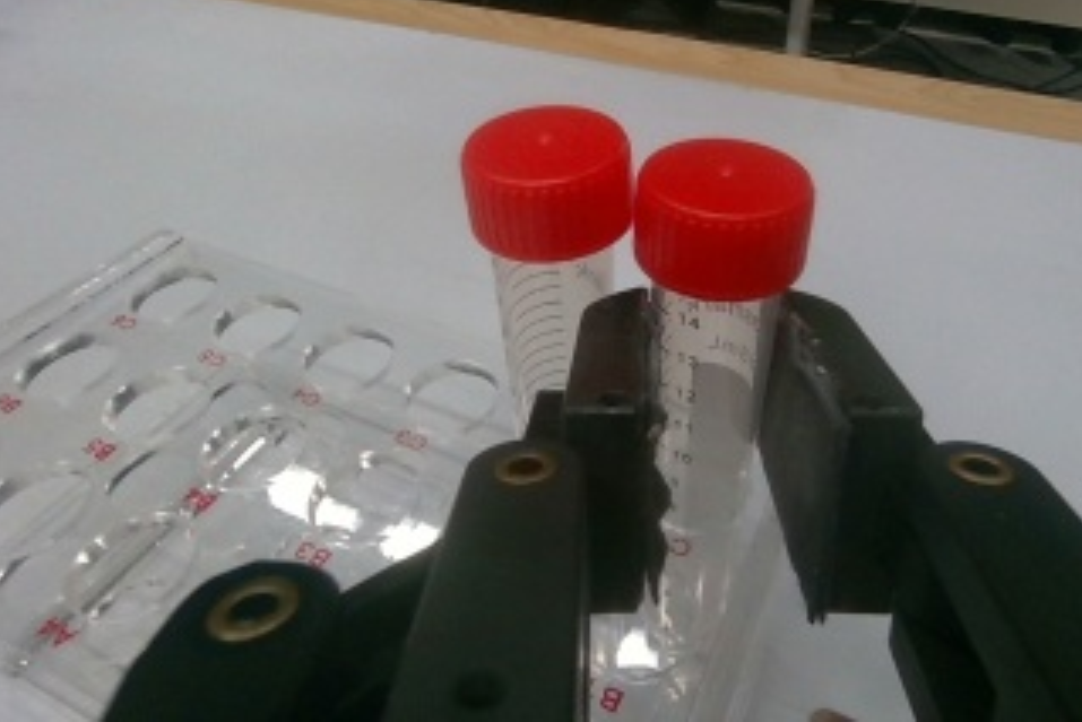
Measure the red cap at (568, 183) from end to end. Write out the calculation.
Real size ≈ 1.6 cm
Opposite edges: (466, 183), (629, 183)
Apparent size = 629 − 466 = 163 px
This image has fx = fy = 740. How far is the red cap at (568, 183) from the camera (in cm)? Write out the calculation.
Distance from the camera = focal length × real size / apparent size = 740 × 1.6 / 163 = 7.3 cm
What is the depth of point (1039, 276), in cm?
27.0
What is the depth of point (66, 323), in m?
0.149
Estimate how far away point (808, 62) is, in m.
0.461
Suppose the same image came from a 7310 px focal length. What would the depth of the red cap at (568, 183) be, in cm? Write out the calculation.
Distance from the camera = focal length × real size / apparent size = 7310 × 1.6 / 163 = 71.8 cm
